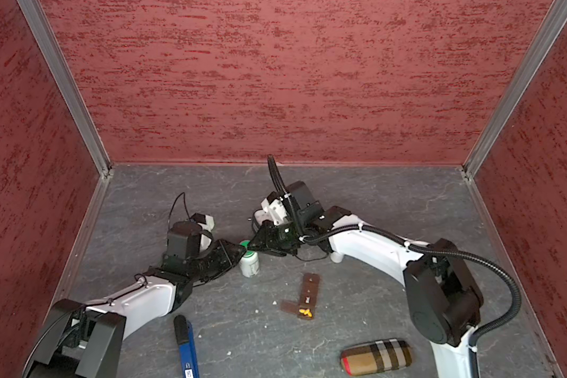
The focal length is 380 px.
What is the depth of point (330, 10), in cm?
87.7
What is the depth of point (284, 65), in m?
0.99
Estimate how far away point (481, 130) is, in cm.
115.8
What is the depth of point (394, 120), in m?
1.12
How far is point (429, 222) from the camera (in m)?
1.11
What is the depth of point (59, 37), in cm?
95.1
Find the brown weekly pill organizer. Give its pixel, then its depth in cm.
(305, 308), 92.6 cm
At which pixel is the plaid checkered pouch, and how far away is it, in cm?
(369, 358), 82.8 cm
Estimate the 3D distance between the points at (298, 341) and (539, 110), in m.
0.82
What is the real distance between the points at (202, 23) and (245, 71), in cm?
15.7
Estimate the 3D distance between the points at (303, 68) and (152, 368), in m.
0.81
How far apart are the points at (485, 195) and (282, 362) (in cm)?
83.7
